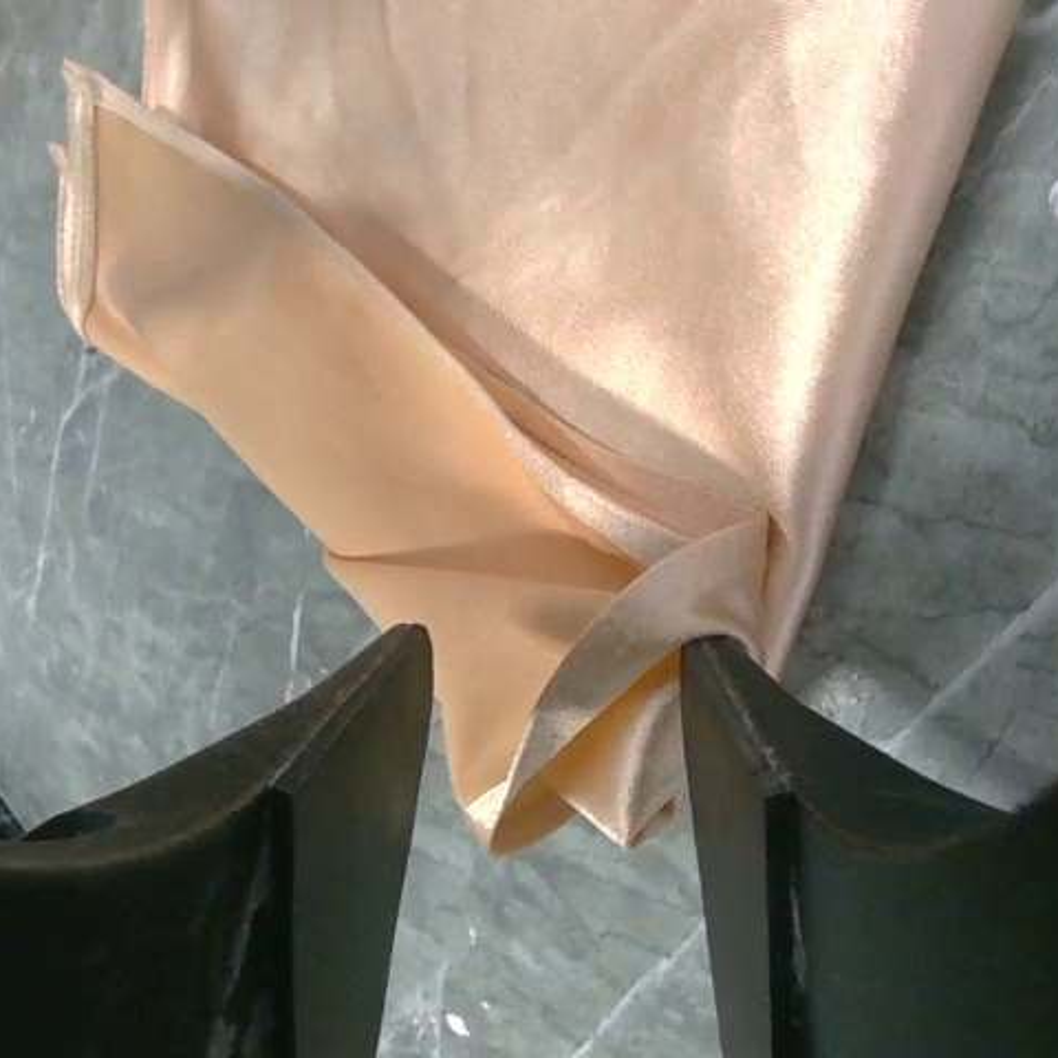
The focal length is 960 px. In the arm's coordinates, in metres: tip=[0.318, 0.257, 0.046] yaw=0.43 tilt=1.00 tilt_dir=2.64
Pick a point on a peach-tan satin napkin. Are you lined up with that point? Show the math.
Peach-tan satin napkin: pixel (501, 243)
Going straight down, the gripper lands at: (555, 644)
Error right in the picture ≈ -0.042 m
Error up in the picture ≈ 0.069 m
Picture right, in the arm's axes = (cos(yaw), sin(yaw)) = (cos(0.43), sin(0.43)) = (0.909, 0.417)
Picture up, in the arm's axes = (-sin(yaw), cos(yaw)) = (-0.417, 0.909)
Move = error right × picture right + error up × picture up = -0.042 × (0.909, 0.417) + 0.069 × (-0.417, 0.909) = (-0.067, 0.045) m
Target = tip + move = (0.318, 0.257) + (-0.067, 0.045) = (0.251, 0.302) m
Distance to move = √((-0.067)² + 0.045²) = 0.081 m
Lined up (within 0.02 m)? 0.081 ≥ 0.02, so no
